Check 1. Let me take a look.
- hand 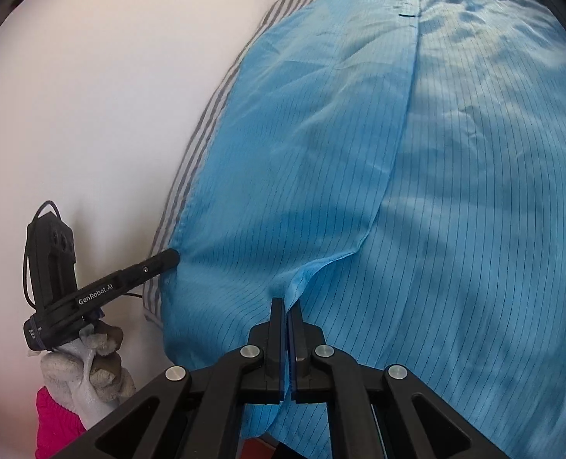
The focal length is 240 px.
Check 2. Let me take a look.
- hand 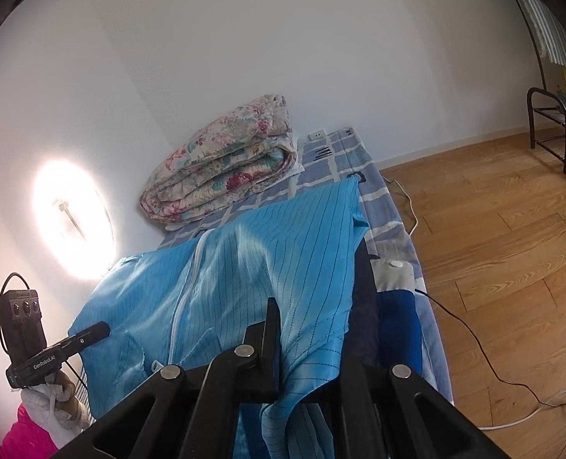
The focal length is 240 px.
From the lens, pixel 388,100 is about 40 in away.
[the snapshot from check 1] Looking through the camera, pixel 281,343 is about 3 in away.
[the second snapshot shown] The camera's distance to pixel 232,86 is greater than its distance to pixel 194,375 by 40 in.
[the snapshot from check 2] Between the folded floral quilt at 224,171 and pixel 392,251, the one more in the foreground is pixel 392,251.
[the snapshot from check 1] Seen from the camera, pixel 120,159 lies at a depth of 12 in.
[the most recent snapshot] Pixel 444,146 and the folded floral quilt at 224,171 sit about 47 in from each other.
